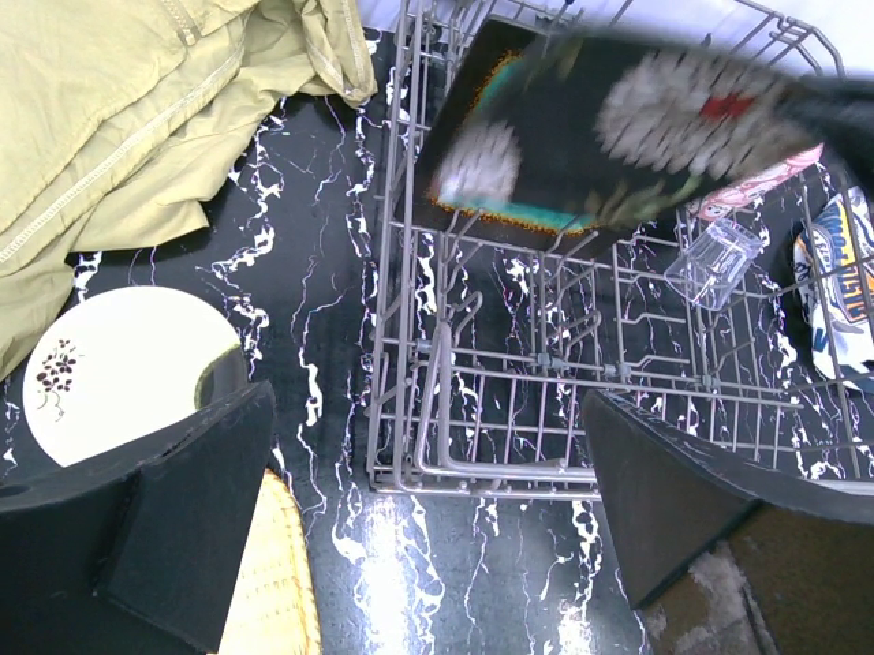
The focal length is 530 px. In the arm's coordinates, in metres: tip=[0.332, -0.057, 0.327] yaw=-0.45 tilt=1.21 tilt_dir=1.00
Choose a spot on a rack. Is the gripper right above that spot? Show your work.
Rack: pixel (474, 408)
Going straight down, the gripper lands at: (318, 472)
Offset right in the image ≈ 0.137 m
Offset up in the image ≈ 0.061 m
Image right, in the arm's axes = (cos(yaw), sin(yaw)) = (cos(-0.45), sin(-0.45)) = (0.900, -0.435)
Image up, in the arm's axes = (-sin(yaw), cos(yaw)) = (0.435, 0.900)
Move = offset right × image right + offset up × image up = 0.137 × (0.900, -0.435) + 0.061 × (0.435, 0.900) = (0.150, -0.005) m
New position = tip + move = (0.332, -0.057) + (0.150, -0.005) = (0.482, -0.062) m
Length of the move = √(0.150² + (-0.005)²) = 0.150 m
Lined up (within 0.02 m)? 0.150 ≥ 0.02, so no
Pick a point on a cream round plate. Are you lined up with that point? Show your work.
Cream round plate: pixel (134, 358)
Going straight down, the gripper lands at: (318, 472)
Offset right in the image ≈ -0.148 m
Offset up in the image ≈ 0.081 m
Image right, in the arm's axes = (cos(yaw), sin(yaw)) = (cos(-0.45), sin(-0.45)) = (0.900, -0.435)
Image up, in the arm's axes = (-sin(yaw), cos(yaw)) = (0.435, 0.900)
Move = offset right × image right + offset up × image up = -0.148 × (0.900, -0.435) + 0.081 × (0.435, 0.900) = (-0.098, 0.137) m
New position = tip + move = (0.332, -0.057) + (-0.098, 0.137) = (0.234, 0.080) m
Length of the move = √((-0.098)² + 0.137²) = 0.168 m
Lined up (within 0.02 m)? 0.168 ≥ 0.02, so no
